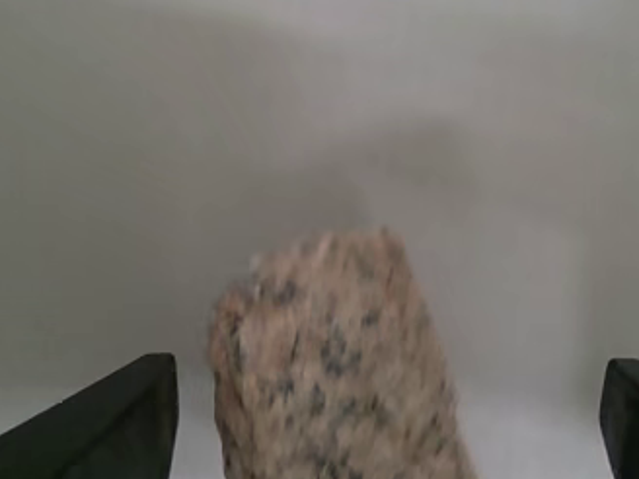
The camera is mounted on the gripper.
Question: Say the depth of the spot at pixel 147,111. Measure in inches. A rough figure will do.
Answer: 5 inches.

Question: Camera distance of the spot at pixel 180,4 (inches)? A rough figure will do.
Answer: 5 inches.

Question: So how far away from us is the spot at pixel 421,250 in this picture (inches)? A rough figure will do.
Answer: 5 inches.

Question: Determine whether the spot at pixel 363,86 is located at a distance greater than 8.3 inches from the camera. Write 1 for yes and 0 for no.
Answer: 0

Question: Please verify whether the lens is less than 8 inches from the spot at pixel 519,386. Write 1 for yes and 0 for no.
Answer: 1

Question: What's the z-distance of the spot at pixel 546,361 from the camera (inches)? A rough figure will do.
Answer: 5 inches.

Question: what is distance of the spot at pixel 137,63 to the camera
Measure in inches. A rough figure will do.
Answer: 5 inches.

